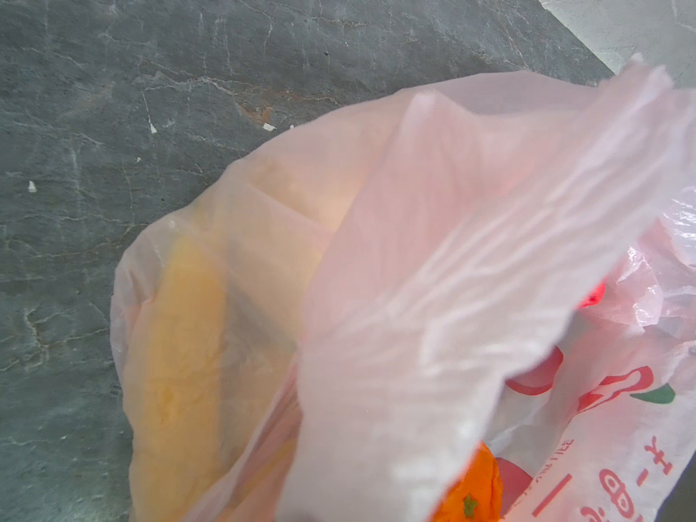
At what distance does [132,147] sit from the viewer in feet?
0.446

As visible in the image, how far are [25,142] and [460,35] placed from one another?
0.307 meters

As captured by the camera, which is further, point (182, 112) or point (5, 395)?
point (182, 112)

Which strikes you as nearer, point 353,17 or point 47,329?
point 47,329

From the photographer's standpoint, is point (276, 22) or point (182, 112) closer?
point (182, 112)

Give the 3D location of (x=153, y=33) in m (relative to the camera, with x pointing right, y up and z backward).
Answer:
(-0.102, 0.111, -0.145)

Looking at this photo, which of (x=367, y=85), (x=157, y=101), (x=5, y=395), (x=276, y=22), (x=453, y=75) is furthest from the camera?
(x=453, y=75)

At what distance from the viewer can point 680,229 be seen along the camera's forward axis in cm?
17.6

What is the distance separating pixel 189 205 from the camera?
0.474 ft

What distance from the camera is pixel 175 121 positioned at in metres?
0.145

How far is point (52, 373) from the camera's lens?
116 millimetres

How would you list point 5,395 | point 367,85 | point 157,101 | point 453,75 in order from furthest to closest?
point 453,75, point 367,85, point 157,101, point 5,395

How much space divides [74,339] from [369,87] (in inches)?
8.35

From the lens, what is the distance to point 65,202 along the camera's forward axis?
12.3 centimetres

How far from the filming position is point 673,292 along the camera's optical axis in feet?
0.649

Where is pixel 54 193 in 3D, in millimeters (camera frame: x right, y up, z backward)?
(-128, 27, -122)

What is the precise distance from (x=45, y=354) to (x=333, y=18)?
0.237 meters

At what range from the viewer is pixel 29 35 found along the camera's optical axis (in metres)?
0.122

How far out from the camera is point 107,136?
0.132 metres

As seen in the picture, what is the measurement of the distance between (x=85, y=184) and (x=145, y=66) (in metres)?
0.064

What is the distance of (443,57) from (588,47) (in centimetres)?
28.7

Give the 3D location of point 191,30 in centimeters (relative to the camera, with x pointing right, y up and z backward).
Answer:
(-8.6, 11.9, -15.3)

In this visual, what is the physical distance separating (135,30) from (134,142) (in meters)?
0.057
